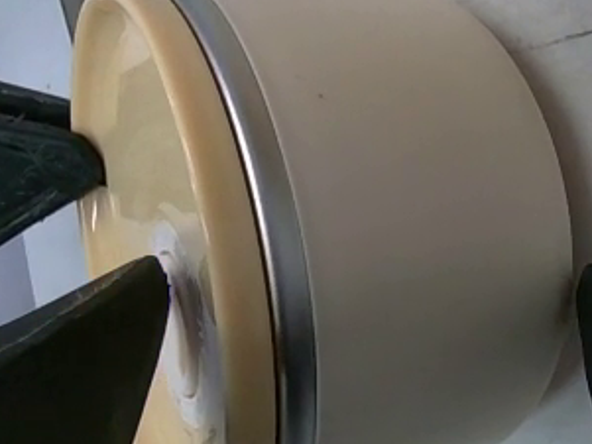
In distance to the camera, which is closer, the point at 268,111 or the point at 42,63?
the point at 268,111

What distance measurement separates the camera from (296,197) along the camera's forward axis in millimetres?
117

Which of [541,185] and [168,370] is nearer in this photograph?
[541,185]

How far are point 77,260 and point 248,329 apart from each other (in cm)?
52.0

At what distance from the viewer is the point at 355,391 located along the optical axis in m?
0.123

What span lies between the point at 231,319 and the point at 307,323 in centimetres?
1.1

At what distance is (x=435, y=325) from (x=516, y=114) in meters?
0.043

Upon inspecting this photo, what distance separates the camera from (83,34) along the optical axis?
0.578 feet

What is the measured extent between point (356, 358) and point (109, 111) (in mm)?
94

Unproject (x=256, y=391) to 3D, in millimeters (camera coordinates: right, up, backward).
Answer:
(-6, -25, -117)

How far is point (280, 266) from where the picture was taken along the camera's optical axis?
0.116 m

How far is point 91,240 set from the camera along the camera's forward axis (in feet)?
0.702

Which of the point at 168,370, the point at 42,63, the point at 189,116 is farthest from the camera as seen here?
the point at 42,63

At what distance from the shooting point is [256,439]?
120 millimetres

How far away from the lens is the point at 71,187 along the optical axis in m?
0.204

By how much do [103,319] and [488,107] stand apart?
0.075 meters

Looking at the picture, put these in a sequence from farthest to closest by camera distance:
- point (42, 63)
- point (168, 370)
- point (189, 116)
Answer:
point (42, 63), point (168, 370), point (189, 116)

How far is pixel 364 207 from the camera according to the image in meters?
0.121

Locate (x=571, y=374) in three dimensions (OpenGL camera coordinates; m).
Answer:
(0.059, -0.033, -0.160)

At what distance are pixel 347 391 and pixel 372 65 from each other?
0.055 m

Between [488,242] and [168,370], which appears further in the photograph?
[168,370]

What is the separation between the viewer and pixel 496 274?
131 mm

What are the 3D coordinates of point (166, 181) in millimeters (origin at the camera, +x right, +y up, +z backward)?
(-24, 8, -152)
